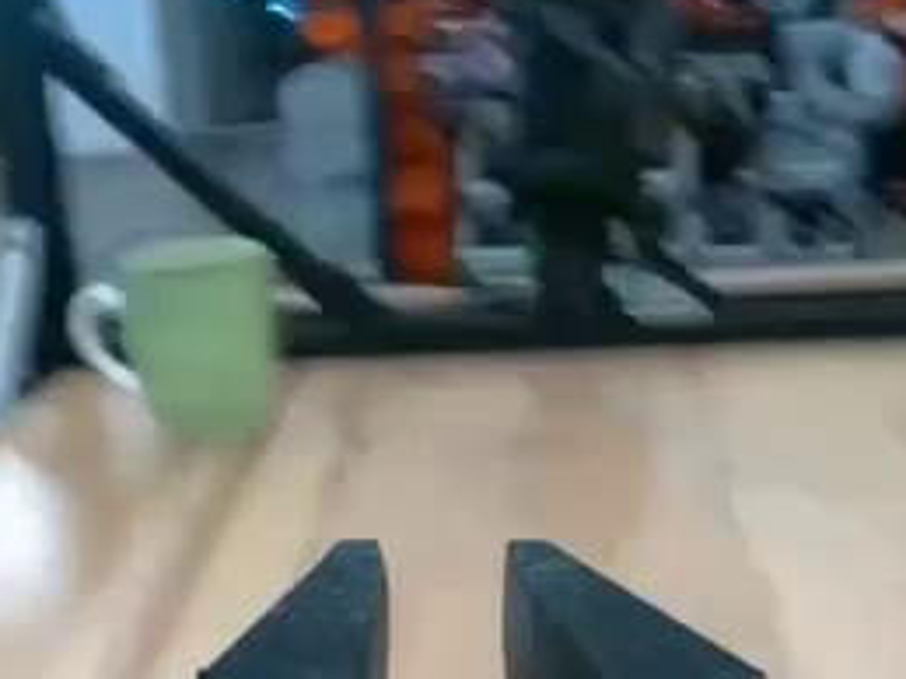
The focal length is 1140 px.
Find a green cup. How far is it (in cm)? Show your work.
Pixel: (194, 295)
Edge pixels: (173, 243), (173, 428)
Size in the image = 428 − 243 = 185 px
True size ≈ 10.3 cm
Depth = focal length × true size ÷ size in the image = 1140 × 10.3 ÷ 185 = 63.5 cm
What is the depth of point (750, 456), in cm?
56.5
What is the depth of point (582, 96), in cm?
54.8
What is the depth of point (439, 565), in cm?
49.1
